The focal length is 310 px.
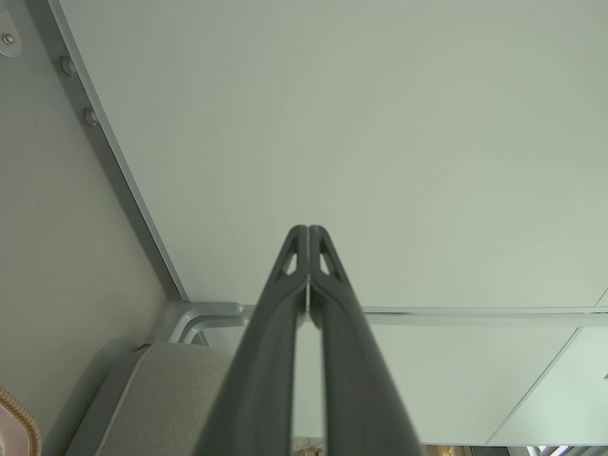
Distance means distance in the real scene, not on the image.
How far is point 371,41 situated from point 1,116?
0.59m

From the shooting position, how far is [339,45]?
0.47 meters

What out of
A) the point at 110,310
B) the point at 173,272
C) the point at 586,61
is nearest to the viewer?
the point at 586,61

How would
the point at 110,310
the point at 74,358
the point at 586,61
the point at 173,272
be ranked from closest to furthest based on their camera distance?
1. the point at 586,61
2. the point at 74,358
3. the point at 110,310
4. the point at 173,272

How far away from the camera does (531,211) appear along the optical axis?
24.42 inches

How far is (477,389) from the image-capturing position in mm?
1059

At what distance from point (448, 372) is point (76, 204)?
3.727ft

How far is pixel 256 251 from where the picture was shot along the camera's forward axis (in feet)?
2.50

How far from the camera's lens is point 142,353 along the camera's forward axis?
26.88 inches

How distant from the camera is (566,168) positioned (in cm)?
55.5

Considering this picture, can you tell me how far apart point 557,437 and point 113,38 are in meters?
1.87

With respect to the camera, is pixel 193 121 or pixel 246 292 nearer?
pixel 193 121

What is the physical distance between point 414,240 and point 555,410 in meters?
1.00

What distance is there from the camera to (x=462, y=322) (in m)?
0.85

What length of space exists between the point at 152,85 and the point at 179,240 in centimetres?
36.7

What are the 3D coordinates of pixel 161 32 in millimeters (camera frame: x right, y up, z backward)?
(-231, 317, -477)

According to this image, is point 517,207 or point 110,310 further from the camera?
point 110,310

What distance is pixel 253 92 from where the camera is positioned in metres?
0.53

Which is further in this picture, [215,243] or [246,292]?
[246,292]

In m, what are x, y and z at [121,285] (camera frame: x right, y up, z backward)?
(-0.435, -0.139, -0.726)

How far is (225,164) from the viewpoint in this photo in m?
0.62

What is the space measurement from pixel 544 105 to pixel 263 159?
49.2 centimetres

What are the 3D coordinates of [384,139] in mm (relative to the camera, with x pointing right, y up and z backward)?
(147, 163, -561)
